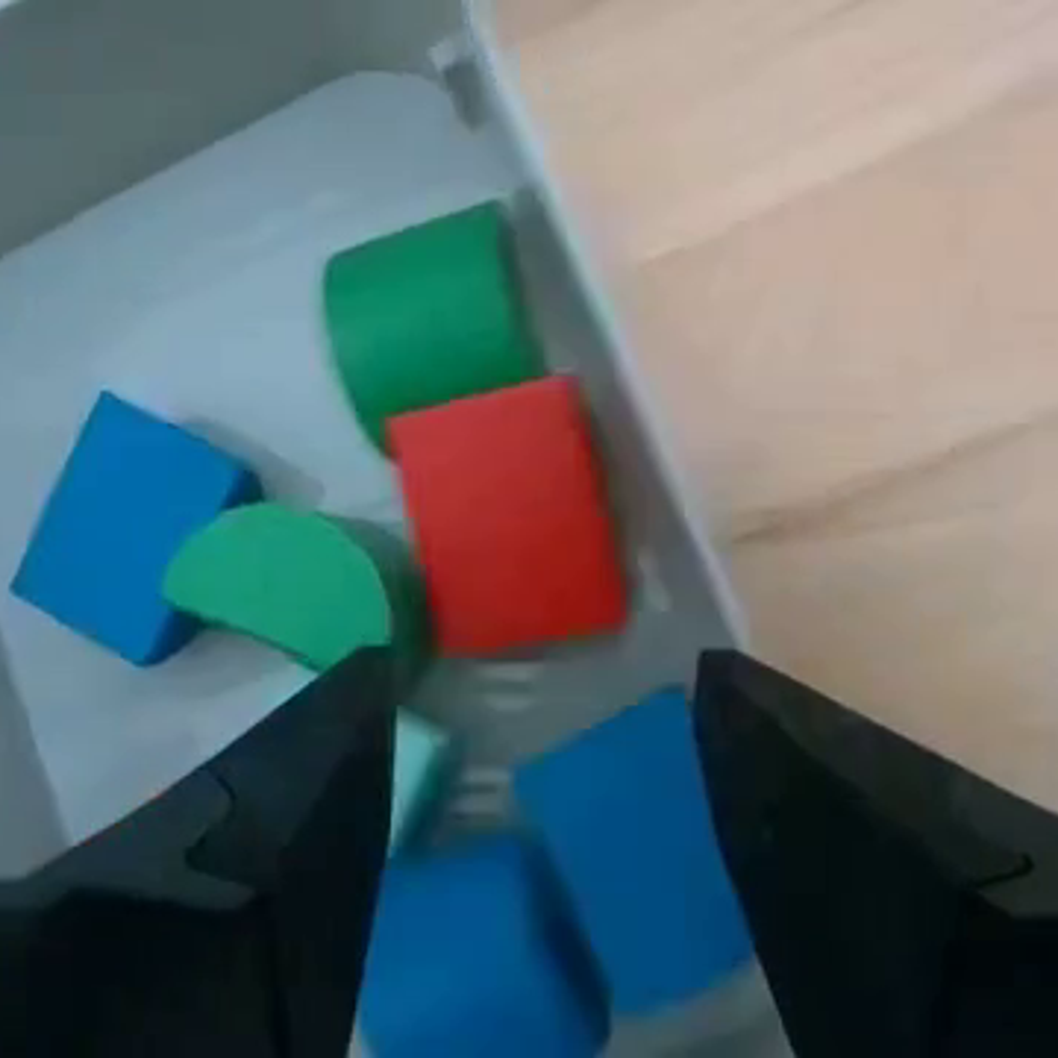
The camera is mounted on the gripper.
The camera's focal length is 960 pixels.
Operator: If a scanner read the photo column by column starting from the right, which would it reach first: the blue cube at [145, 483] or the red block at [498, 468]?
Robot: the red block
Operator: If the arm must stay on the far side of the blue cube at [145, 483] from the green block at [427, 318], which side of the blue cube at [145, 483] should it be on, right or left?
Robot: left
